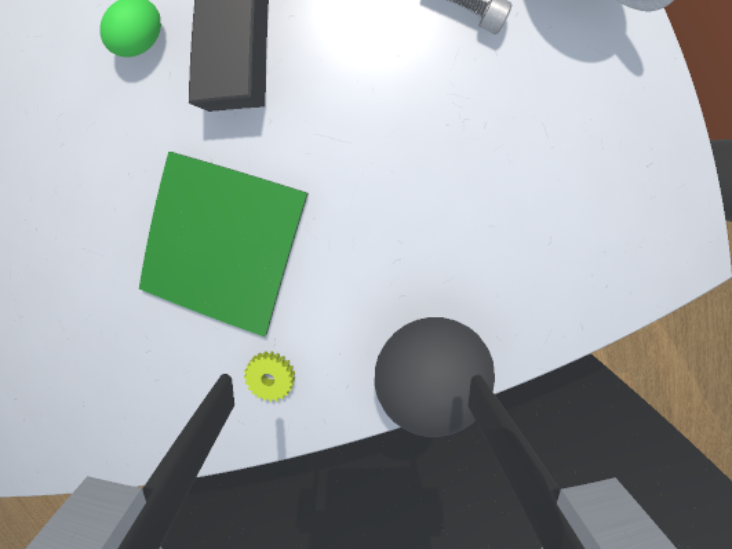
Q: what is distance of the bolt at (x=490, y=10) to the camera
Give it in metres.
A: About 0.191 metres from the camera.
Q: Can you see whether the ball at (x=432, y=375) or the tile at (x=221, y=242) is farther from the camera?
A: The tile is farther.
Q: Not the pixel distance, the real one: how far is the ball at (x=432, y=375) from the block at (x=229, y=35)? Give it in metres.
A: Just about 0.203 metres.
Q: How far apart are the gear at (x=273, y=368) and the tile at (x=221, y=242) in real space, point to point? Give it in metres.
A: My estimate is 0.084 metres.
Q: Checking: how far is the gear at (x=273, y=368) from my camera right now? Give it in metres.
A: It's roughly 0.251 metres from the lens.
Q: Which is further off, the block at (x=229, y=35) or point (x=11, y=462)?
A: Point (x=11, y=462) is the farther one.
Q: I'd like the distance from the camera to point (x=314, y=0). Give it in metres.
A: The camera is 0.212 metres from point (x=314, y=0).
